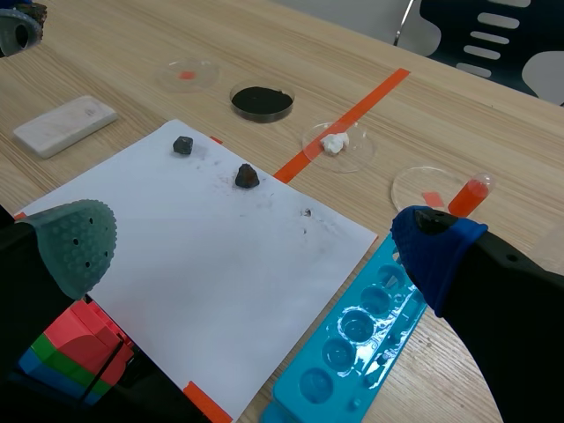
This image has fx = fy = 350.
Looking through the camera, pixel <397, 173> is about 40.2 cm away.
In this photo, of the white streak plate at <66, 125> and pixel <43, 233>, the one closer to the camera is pixel <43, 233>.
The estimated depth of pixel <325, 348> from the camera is 23.6 cm.
